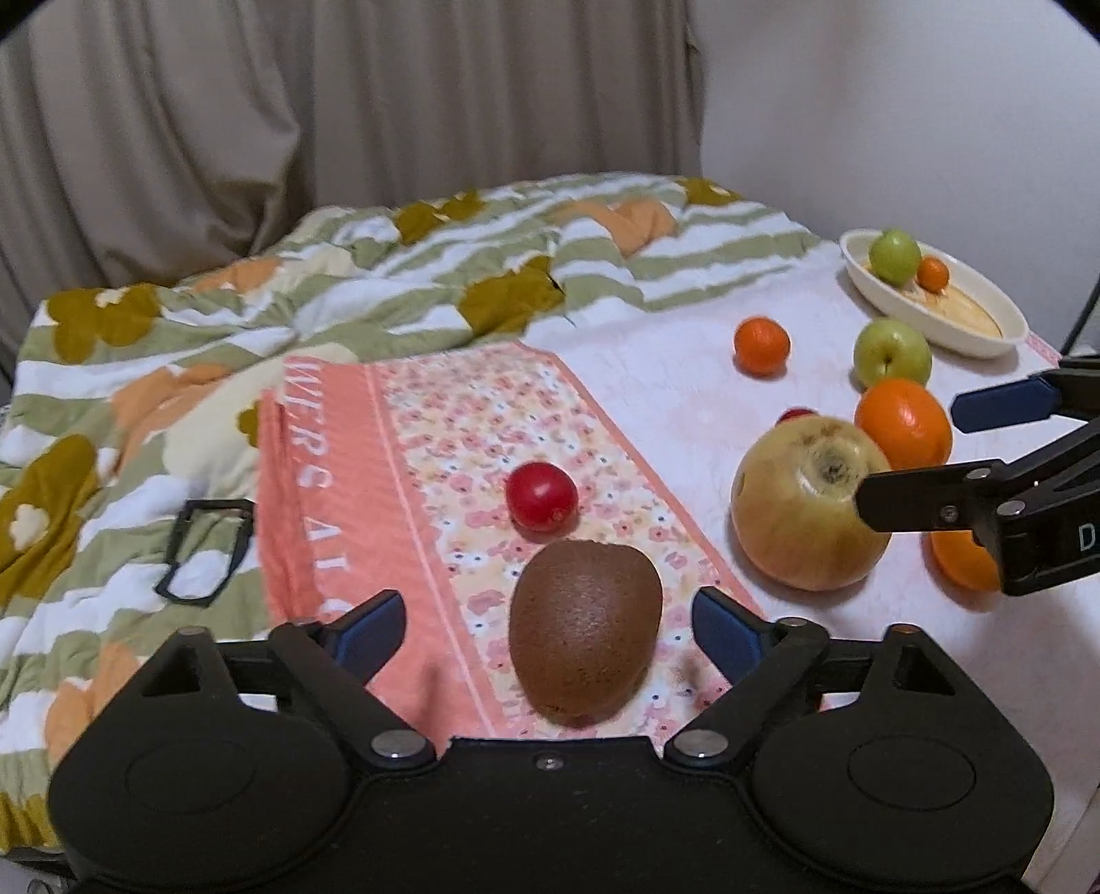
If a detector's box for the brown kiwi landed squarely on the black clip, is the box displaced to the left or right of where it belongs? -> Left.
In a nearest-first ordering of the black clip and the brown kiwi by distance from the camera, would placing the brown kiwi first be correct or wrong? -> Correct.
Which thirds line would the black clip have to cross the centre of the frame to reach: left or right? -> Right.
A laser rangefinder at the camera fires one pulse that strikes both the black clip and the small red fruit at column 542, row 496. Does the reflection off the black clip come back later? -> Yes.
